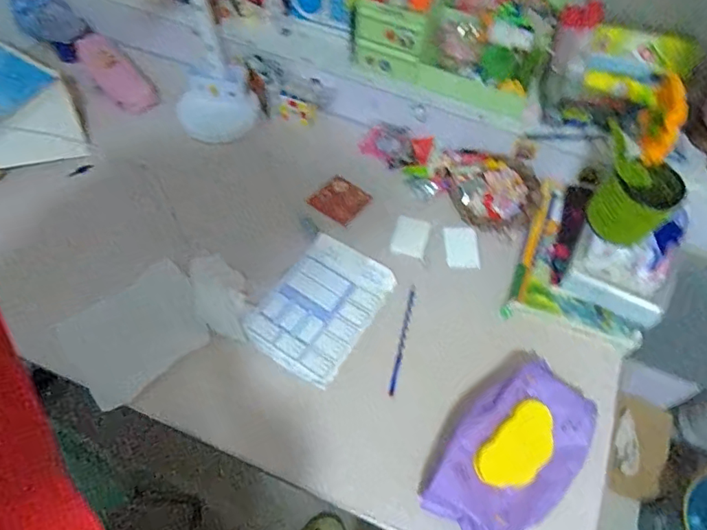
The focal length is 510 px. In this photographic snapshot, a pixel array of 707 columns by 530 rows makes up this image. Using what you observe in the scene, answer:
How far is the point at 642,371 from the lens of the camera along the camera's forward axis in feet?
4.25

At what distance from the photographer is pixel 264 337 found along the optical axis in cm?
70.2

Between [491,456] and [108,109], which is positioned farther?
[108,109]

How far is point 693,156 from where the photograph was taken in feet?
2.46

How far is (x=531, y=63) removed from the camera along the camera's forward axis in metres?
0.75

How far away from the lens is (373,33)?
763mm

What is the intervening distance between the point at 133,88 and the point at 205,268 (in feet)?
1.48

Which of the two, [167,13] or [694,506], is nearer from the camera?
[167,13]

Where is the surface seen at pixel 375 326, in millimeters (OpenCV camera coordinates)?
(32, 88, 721)

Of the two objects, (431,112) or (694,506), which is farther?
(694,506)

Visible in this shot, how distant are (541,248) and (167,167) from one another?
2.141 feet

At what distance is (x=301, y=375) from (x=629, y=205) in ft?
1.65

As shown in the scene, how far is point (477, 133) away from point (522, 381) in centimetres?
41.4

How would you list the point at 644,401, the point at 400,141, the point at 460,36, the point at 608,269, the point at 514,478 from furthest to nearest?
the point at 644,401, the point at 400,141, the point at 460,36, the point at 608,269, the point at 514,478

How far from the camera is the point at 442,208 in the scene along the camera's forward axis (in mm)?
821

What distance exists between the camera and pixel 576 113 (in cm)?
76.2

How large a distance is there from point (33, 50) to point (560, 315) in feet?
3.37

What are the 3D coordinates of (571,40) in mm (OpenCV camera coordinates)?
(317, -326, 723)

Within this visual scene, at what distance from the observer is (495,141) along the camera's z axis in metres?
0.82

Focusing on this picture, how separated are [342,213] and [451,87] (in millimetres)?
268

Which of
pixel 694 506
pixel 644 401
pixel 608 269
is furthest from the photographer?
pixel 644 401

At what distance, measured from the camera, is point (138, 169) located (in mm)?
882

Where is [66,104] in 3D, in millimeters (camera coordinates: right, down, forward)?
(-473, -266, 861)
